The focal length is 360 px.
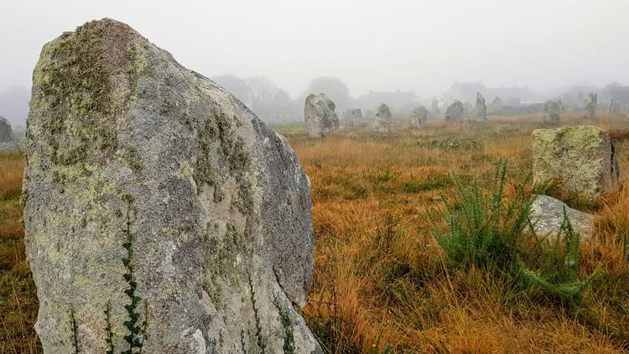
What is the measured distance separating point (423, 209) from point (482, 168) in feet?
14.6

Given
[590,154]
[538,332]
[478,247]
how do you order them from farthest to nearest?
[590,154], [478,247], [538,332]

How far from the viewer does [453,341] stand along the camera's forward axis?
2.09 m

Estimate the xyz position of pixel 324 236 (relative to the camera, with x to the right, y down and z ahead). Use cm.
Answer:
(12, 73, 444)

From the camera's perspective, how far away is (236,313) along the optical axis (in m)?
1.51

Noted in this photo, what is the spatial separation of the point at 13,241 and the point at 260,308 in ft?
13.6

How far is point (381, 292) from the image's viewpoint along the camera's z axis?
302cm

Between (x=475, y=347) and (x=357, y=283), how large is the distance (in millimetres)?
1030

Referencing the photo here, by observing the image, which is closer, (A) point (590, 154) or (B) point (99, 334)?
(B) point (99, 334)

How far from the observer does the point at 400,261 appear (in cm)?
337

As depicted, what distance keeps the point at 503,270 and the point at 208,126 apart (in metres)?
2.59

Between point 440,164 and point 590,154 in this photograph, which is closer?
point 590,154

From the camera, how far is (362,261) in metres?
3.36

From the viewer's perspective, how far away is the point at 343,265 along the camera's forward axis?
3.12m

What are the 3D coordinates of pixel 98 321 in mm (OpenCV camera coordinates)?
(-732, 490, 1224)

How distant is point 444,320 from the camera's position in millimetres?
2475

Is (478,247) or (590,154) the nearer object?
(478,247)

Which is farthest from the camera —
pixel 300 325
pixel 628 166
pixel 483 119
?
pixel 483 119

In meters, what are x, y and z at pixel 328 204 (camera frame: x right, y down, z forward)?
(0.22, 0.44, 5.84)

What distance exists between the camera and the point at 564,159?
591cm

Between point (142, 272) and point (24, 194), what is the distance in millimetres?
722

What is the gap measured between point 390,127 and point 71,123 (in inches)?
1130

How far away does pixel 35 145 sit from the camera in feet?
4.81
